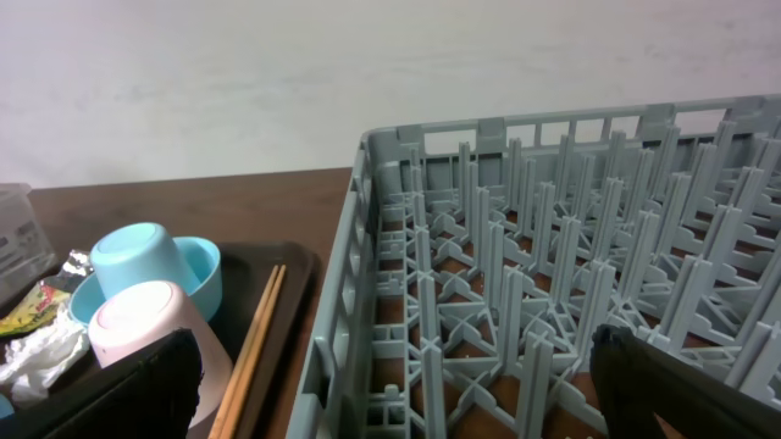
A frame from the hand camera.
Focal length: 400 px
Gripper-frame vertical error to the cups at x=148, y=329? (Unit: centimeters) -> Move the gripper 8.5 cm down.
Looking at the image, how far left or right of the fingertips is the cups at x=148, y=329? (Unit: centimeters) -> From here, 14.1 cm to the left.
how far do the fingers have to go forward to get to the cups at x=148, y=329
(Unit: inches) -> 4.3 in or so.
